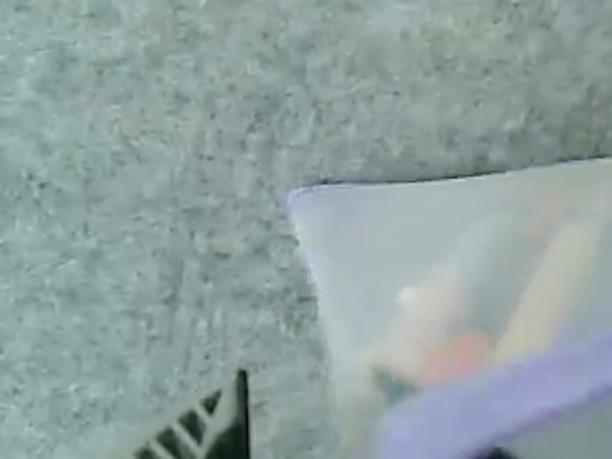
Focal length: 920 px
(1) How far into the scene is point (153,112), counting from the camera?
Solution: 307 mm.
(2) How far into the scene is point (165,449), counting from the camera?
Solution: 86 mm.
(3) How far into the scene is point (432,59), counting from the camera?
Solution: 309 mm.
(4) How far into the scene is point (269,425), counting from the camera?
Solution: 283 mm.
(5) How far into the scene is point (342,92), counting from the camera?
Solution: 307 mm.
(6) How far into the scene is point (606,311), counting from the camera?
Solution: 200 mm.
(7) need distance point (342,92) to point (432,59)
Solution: 32 mm.
